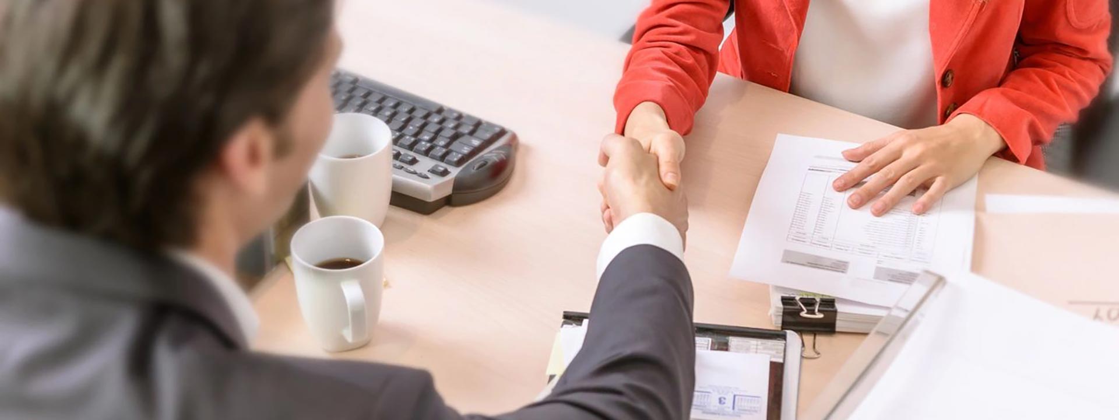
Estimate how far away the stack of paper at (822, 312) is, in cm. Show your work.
Edge pixels: (770, 292), (887, 313)
Physical size ≈ 10.4 cm
Size in the image = √((887 − 770)² + (313 − 292)²) = 119 px
Focal length ≈ 980 px
Depth = focal length × physical size ÷ size in the image = 980 × 10.4 ÷ 119 = 85.6 cm
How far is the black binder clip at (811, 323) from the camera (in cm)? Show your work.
Edge pixels: (807, 294), (807, 358)
Physical size ≈ 5.7 cm
Size in the image = 358 − 294 = 64 px
Depth = focal length × physical size ÷ size in the image = 980 × 5.7 ÷ 64 = 87.3 cm
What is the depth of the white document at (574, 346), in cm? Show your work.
Edge pixels: (588, 318), (565, 368)
Physical size ≈ 4.5 cm
Size in the image = √((588 − 565)² + (368 − 318)²) = 55 px
Depth = focal length × physical size ÷ size in the image = 980 × 4.5 ÷ 55 = 80.2 cm
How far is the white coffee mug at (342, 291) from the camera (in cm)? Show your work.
Edge pixels: (336, 216), (336, 352)
Physical size ≈ 11.1 cm
Size in the image = 352 − 216 = 136 px
Depth = focal length × physical size ÷ size in the image = 980 × 11.1 ÷ 136 = 80.0 cm
